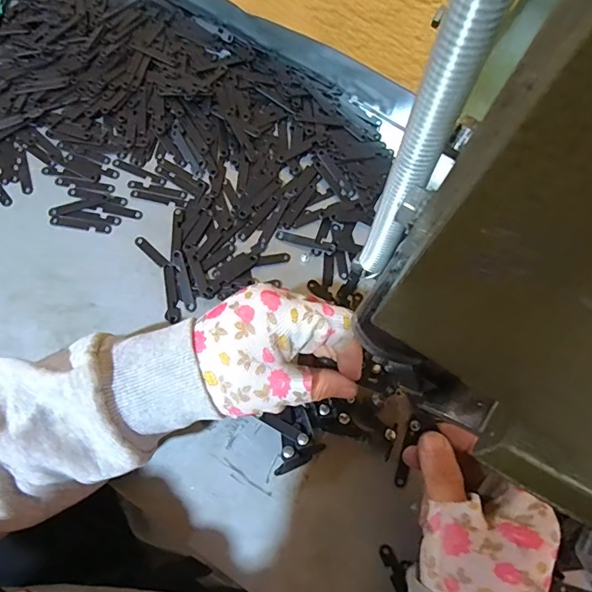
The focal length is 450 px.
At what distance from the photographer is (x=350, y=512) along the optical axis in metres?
0.32

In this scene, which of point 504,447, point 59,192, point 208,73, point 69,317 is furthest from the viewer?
point 208,73

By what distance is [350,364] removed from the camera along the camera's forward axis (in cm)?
27.6

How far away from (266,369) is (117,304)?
169 millimetres

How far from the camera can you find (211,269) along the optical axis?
373mm

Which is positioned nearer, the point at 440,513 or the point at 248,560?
the point at 440,513

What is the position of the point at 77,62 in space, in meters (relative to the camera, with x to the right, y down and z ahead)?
(-0.208, -0.219, 0.435)

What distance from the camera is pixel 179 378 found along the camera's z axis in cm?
24.1

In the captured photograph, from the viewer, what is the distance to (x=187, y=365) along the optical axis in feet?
0.80

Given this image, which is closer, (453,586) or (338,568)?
(453,586)

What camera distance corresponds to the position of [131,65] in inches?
17.00

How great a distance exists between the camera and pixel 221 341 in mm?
244

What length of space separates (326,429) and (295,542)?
81 mm

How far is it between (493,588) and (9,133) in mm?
495

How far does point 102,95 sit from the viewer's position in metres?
0.42

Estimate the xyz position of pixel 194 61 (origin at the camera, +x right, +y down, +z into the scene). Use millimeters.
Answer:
(-96, -218, 437)

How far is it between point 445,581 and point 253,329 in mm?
162

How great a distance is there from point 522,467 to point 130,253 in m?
0.32

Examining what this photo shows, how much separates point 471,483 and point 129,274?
11.31 inches

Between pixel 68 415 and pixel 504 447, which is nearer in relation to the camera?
pixel 504 447

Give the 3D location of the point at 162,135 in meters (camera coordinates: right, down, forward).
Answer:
(-0.121, -0.143, 0.414)

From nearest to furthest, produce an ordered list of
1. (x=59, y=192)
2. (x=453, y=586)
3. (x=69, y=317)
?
(x=453, y=586) → (x=69, y=317) → (x=59, y=192)

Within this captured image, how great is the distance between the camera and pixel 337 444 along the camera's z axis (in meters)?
0.33
